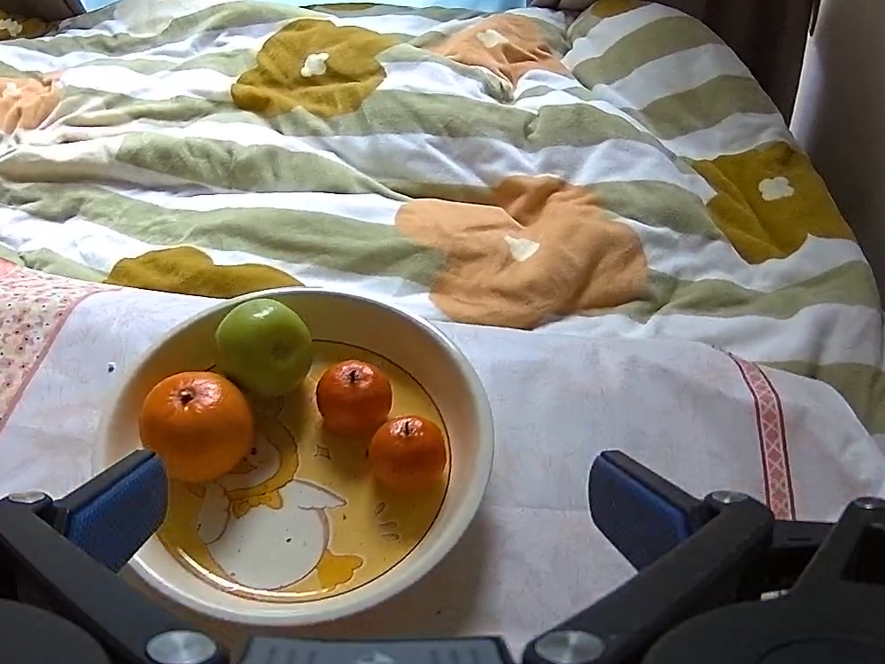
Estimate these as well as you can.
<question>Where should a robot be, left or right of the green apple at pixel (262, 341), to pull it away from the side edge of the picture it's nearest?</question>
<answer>Right.</answer>
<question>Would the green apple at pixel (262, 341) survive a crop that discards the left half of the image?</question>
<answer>No.</answer>
